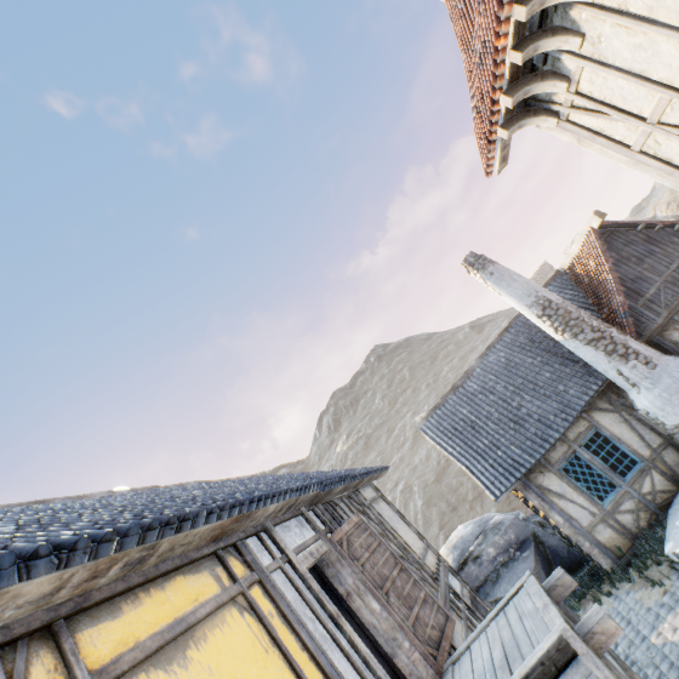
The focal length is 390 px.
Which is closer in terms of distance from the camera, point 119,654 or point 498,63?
point 119,654

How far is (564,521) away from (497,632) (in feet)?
23.2

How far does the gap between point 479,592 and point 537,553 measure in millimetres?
2092

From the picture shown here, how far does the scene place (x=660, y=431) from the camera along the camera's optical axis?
34.9 ft

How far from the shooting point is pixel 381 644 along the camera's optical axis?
218 inches

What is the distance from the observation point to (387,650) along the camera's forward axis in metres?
5.51

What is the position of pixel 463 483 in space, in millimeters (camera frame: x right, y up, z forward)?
(13769, -16051, 44361)

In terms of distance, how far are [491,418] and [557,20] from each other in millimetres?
10608

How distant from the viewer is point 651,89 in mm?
3799

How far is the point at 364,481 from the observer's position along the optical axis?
10.1 meters

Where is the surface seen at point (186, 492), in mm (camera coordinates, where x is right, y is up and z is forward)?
(-2312, -2297, 5777)

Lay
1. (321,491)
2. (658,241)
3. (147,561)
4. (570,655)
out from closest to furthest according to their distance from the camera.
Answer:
(147,561) → (570,655) → (321,491) → (658,241)

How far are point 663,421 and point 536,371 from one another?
10.8ft

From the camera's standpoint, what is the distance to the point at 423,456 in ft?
193

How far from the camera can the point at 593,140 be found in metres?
4.77

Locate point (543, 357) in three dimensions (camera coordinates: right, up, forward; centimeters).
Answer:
(645, -55, 1260)

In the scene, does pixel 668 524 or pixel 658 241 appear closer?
pixel 668 524

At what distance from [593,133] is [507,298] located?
735cm

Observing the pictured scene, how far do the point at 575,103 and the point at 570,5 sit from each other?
1148 millimetres

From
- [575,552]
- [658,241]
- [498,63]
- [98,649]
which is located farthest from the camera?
[575,552]

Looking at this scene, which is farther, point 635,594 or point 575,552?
point 575,552

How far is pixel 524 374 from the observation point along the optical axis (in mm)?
12648

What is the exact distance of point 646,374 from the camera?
9935mm
